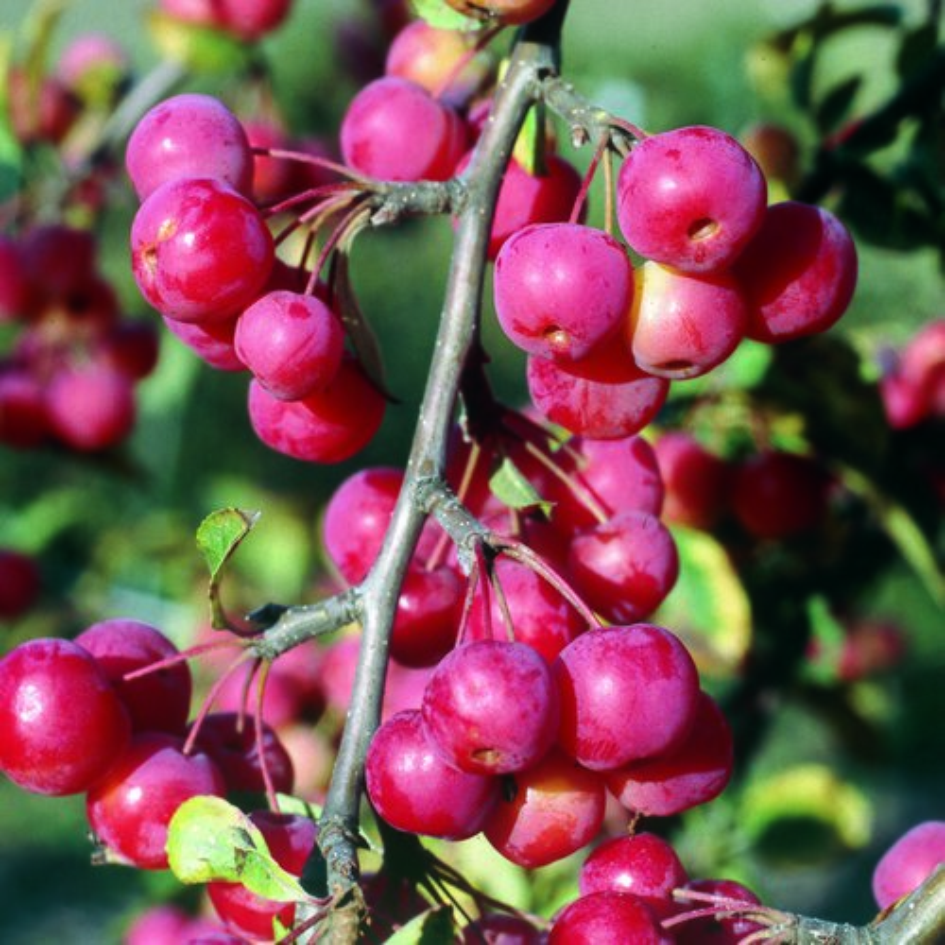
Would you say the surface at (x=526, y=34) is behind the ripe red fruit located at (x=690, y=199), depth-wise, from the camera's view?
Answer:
Yes
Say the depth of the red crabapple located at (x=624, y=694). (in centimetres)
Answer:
42.4 cm
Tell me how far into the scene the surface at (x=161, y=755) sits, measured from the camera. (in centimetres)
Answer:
47.3 cm
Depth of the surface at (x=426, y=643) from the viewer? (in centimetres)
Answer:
48.2 cm
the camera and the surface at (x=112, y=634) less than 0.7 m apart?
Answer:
Yes
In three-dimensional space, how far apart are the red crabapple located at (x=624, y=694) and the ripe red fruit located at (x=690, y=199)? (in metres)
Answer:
0.094 m
